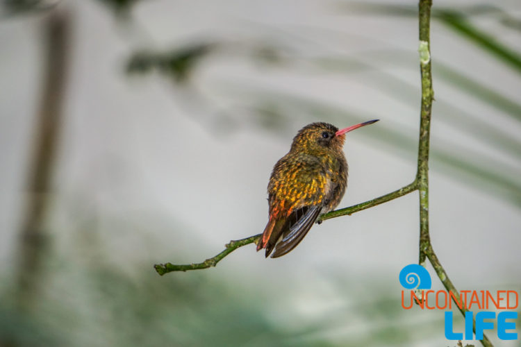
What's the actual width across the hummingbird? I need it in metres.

0.042 m

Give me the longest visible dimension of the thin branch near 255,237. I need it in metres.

0.119 m

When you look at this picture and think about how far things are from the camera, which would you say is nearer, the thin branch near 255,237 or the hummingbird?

the thin branch

